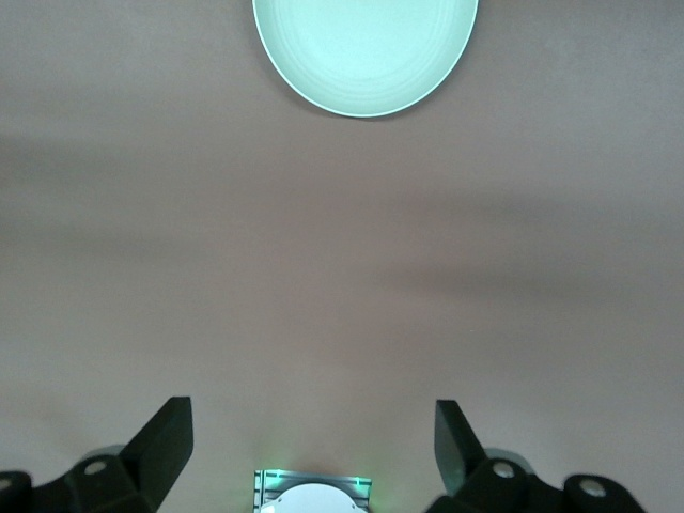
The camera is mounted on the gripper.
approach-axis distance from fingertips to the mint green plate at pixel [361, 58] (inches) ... 12.3
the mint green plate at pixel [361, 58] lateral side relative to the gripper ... right
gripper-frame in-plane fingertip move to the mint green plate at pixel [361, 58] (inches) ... 1.3 to the right, 9.5 up
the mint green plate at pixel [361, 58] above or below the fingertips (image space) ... above
